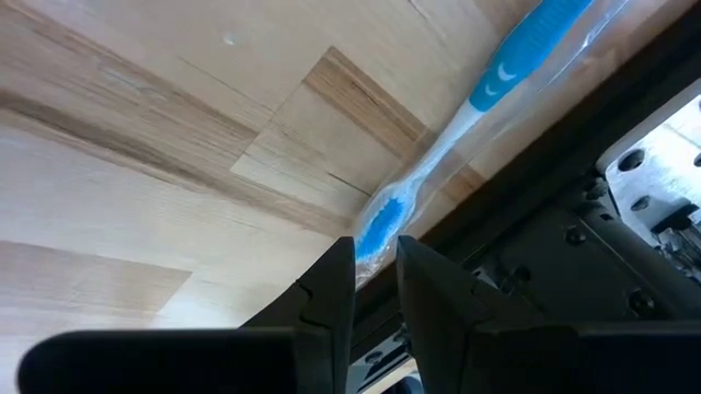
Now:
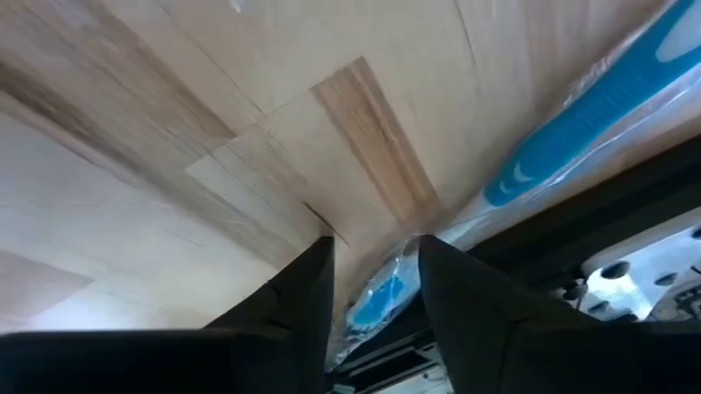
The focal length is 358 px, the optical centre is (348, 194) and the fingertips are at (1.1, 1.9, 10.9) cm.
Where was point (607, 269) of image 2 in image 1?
[622, 161]
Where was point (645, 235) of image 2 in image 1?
[650, 119]
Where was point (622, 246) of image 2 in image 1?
[629, 136]
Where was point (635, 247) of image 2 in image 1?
[643, 133]
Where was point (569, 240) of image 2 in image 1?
[579, 146]
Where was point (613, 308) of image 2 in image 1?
[656, 199]
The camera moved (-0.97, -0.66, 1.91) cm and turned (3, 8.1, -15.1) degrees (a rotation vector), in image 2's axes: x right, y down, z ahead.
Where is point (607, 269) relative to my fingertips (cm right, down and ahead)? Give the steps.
Same point in image 1: (622, 161)
Lens distortion: small
Corrected for the turn = (622, 161) rotated by (-3, -8.1, 15.1) degrees = (547, 242)
Parallax in x = 547 - 607 = -60 px
Pixels from centre = 547 - 348 = 199 px
Depth = (focal length * move right - pixels from centre * move ahead) / parallax = (358 * (-0.97) - 199 * 1.91) / (-60) = (-347.26 - 380.09) / (-60) = -727.35 / (-60) = 12.1 cm
Right of the camera ~ 8.9 cm
Down from the camera ~ 2.6 cm
From the fingertips = (right, down, depth) - fingertips = (8.9, 2.6, 12.1) - (1.1, 1.9, 10.9) = (7.8, 0.7, 1.2) cm
If I closed now, would that point be between the fingertips? no
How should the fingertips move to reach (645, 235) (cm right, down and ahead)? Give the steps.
Same point in image 1: (650, 119)
Lens distortion: small
Corrected for the turn = (650, 119) rotated by (-3, -8.1, 15.1) degrees = (577, 211)
Parallax in x = 577 - 645 = -68 px
Pixels from centre = 577 - 348 = 229 px
Depth = (focal length * move right - pixels from centre * move ahead) / parallax = (358 * (-0.97) - 229 * 1.91) / (-68) = (-347.26 - 437.39) / (-68) = -784.65 / (-68) = 11.5 cm
Right of the camera ~ 9.7 cm
Down from the camera ~ 1.4 cm
From the fingertips = (right, down, depth) - fingertips = (9.7, 1.4, 11.5) - (1.1, 1.9, 10.9) = (8.6, -0.5, 0.6) cm
If I closed now, would that point be between the fingertips? no
